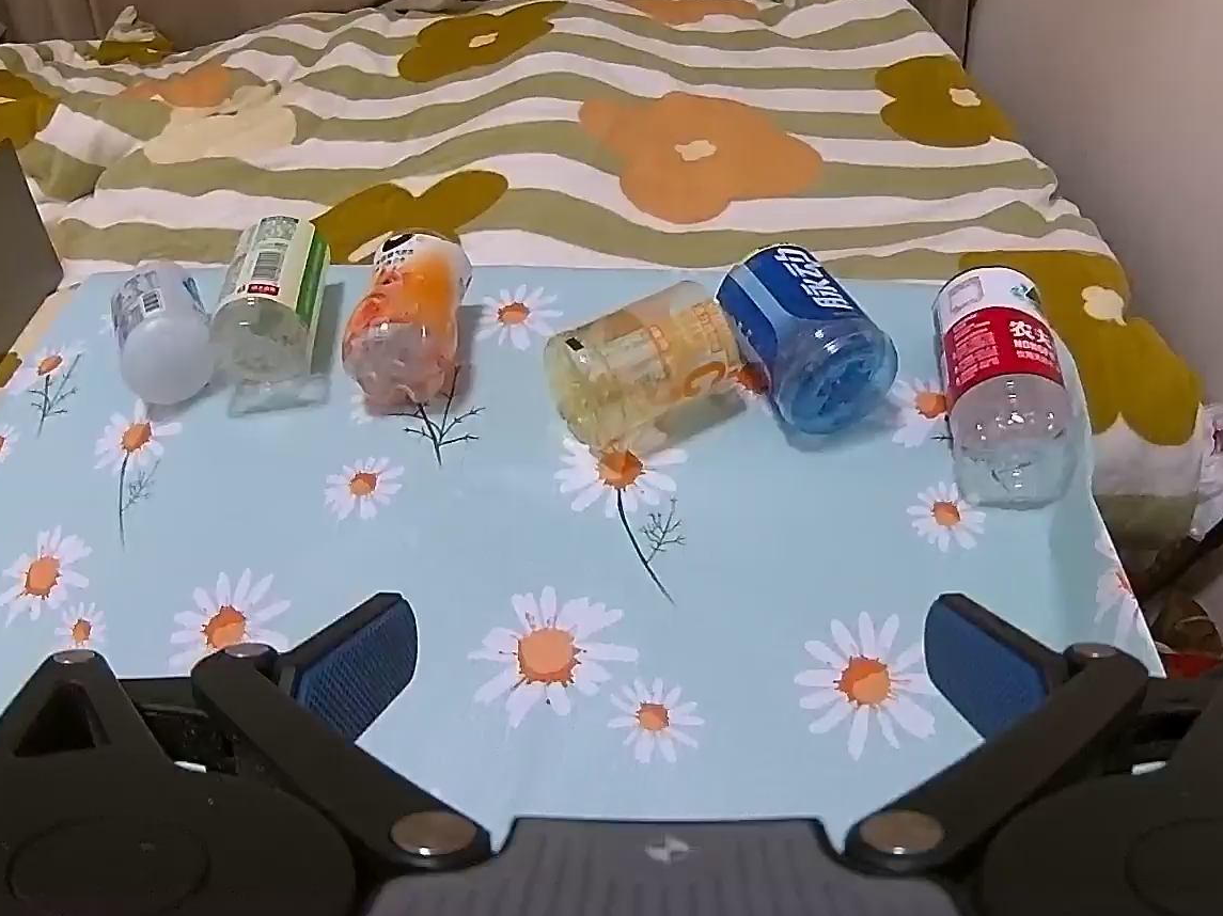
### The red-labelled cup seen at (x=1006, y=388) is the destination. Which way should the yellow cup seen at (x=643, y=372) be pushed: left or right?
right

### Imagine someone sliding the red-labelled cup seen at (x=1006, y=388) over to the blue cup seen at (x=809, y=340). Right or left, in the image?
left

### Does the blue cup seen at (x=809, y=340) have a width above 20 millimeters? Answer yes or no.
yes

